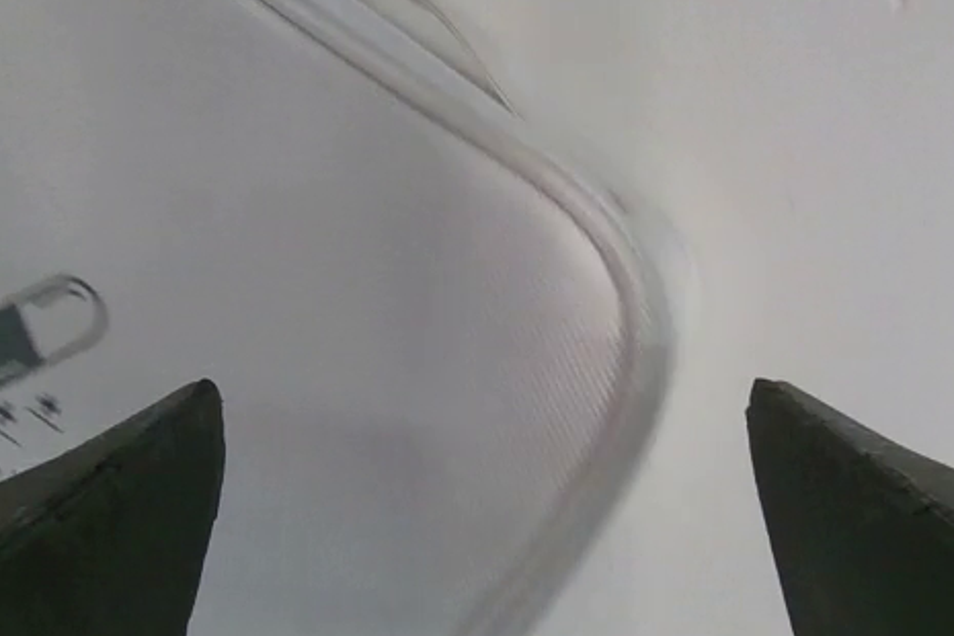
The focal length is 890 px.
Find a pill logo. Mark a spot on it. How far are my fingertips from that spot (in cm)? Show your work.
Where the fingertips would meet: pixel (487, 404), depth ≈ 14.9 cm
Pill logo: pixel (42, 325), depth ≈ 21.2 cm
Ahead = object depth − fingertip depth = 21.2 − 14.9 = 6.3 cm
Right of the fingertips ≈ -10.8 cm
Down from the fingertips ≈ -1.1 cm
Distance = √(ahead² + right² + down²) = √(6.3² + (-10.8)² + (-1.1)²) = 12.6 cm
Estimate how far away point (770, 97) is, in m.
0.235
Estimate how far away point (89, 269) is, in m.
0.210
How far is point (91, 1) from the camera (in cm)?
19.7
